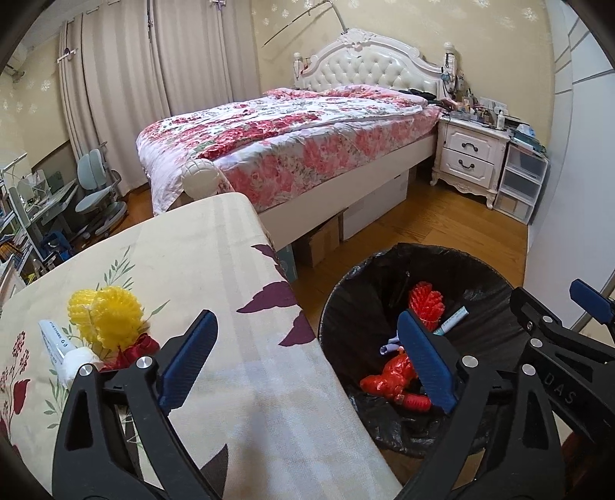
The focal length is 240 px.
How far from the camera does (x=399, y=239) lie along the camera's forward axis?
1.187 meters

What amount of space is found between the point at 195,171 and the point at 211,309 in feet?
1.304

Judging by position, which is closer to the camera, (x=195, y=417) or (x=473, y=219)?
(x=195, y=417)

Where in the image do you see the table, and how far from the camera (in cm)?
(185, 246), 24.3 cm

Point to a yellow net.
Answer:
(110,317)

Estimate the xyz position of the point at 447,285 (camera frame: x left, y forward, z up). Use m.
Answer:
(-0.207, 0.306, -0.055)

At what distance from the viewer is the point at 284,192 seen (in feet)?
2.367

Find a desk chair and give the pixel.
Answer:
[96, 192]

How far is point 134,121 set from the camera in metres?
1.786

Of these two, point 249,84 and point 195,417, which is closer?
point 195,417

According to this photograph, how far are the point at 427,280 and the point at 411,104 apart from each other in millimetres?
1349

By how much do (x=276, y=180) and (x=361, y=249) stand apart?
635mm

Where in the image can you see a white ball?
(79, 360)

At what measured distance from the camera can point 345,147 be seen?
0.820 metres

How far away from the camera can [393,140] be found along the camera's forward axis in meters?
1.027

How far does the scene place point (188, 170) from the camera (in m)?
0.461

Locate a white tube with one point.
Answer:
(54,340)

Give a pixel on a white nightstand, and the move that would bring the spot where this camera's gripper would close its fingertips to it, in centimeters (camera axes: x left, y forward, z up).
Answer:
(469,158), offset (-110.6, 114.0, 65.5)

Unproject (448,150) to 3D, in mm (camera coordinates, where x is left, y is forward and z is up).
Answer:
(-992, 1365, 690)

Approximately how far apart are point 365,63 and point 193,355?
98.07 inches

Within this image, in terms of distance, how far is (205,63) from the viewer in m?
1.990

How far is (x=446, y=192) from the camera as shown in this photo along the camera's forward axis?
1534mm

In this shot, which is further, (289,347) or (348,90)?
(348,90)
